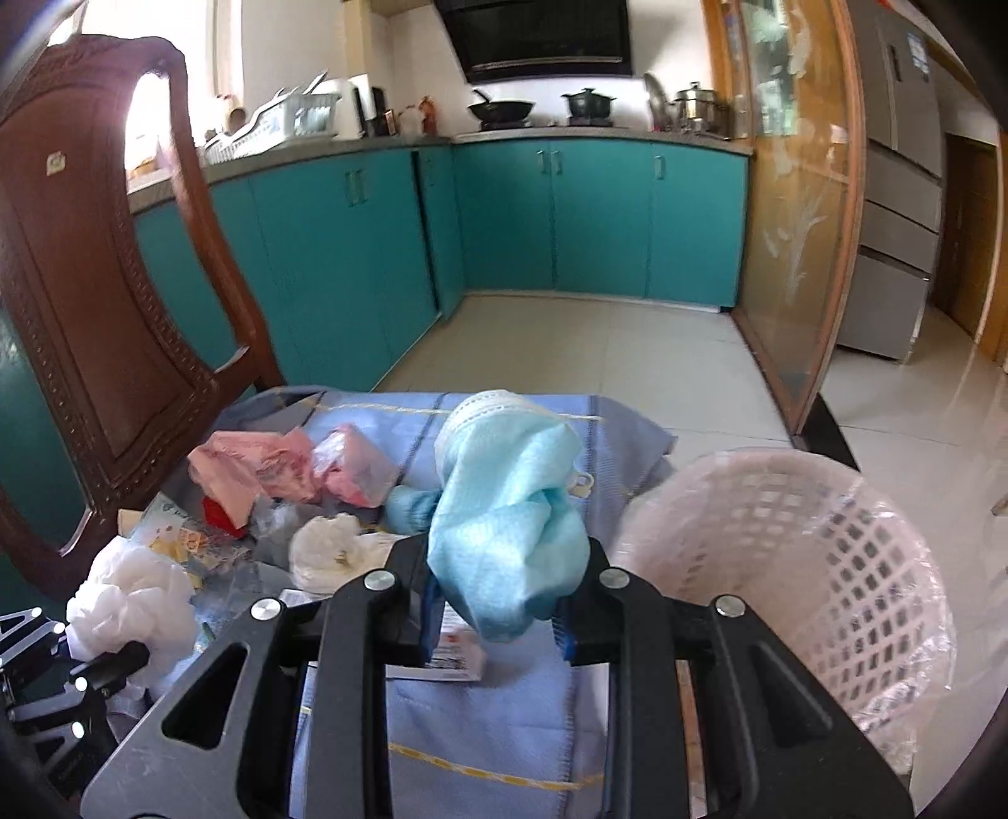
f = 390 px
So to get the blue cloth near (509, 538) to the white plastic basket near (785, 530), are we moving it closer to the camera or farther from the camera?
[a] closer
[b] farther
[b] farther
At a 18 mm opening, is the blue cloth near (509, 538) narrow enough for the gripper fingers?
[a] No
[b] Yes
[a] No
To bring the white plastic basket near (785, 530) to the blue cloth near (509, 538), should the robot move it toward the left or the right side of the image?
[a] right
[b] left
[b] left
